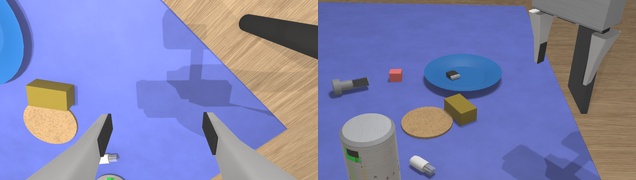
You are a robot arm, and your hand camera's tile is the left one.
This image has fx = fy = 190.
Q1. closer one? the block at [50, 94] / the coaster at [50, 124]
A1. The block is the nearer one.

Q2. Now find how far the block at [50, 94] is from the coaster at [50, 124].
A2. My estimate is 7.8 centimetres.

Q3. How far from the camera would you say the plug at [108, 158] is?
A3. 35.5 centimetres or so.

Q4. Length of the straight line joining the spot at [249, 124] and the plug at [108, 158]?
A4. About 26.1 centimetres apart.

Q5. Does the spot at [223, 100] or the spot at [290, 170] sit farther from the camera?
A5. Farther: the spot at [290, 170]

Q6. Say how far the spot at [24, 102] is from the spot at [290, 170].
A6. Estimated: 188.0 centimetres.

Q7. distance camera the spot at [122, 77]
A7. Somewhere near 29.6 centimetres.

